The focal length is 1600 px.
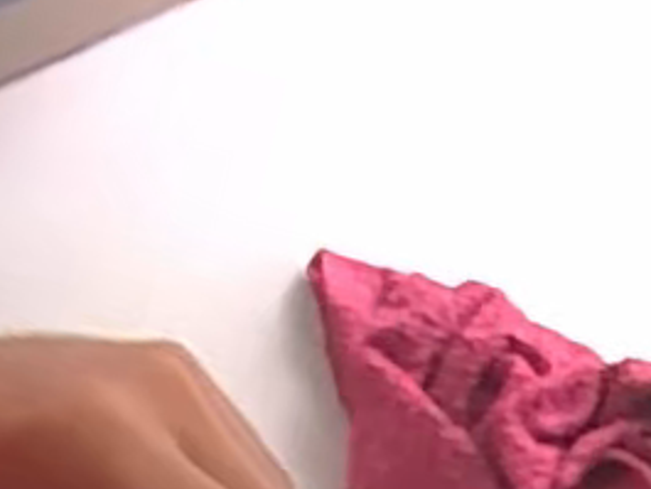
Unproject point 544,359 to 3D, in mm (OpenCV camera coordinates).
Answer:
(80, 42, 582)

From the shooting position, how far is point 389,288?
0.614 metres

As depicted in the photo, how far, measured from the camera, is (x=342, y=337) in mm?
606

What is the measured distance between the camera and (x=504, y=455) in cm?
56.7

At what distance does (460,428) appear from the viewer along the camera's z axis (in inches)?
22.73

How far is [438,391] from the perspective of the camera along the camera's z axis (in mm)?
583

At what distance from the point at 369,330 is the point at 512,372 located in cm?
5.7

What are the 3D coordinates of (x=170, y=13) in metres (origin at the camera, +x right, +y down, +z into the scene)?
(-0.071, -0.106, 0.740)

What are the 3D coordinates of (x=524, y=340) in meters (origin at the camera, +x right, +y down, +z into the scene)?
(0.074, 0.036, 0.590)

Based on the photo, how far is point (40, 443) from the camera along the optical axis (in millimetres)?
291

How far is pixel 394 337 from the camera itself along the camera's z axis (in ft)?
1.949

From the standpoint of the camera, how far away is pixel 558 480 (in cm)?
56.0

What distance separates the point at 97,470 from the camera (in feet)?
0.943
